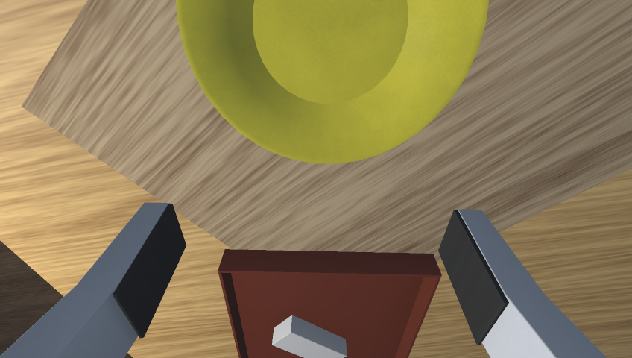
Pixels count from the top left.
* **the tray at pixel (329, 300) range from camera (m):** 0.30
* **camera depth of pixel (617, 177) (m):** 0.22
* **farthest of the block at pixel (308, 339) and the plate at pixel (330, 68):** block
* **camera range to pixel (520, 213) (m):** 0.24
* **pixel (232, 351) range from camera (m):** 0.37
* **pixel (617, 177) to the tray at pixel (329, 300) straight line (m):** 0.25
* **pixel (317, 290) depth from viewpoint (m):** 0.29
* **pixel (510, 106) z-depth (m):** 0.19
